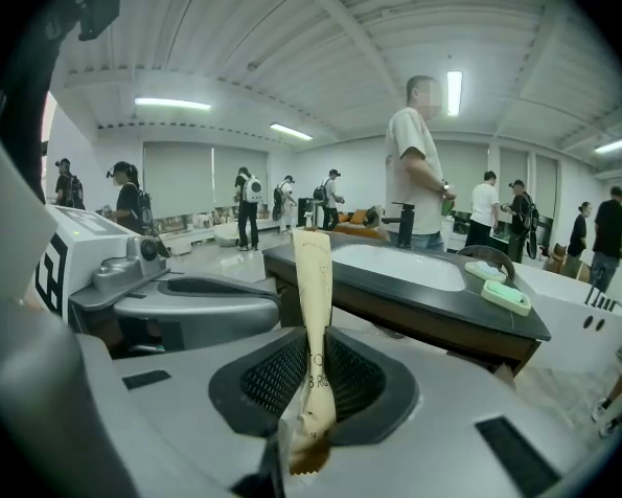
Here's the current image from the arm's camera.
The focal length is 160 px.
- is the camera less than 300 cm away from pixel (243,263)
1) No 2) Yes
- 2
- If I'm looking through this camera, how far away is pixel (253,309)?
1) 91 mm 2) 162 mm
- 1
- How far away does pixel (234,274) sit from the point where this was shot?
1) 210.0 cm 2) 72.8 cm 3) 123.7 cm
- 1
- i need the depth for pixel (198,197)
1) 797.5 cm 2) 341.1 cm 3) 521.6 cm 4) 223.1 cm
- 2
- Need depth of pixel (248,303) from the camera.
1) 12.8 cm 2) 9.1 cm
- 2
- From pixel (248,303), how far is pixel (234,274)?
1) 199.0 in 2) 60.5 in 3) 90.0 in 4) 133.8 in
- 3
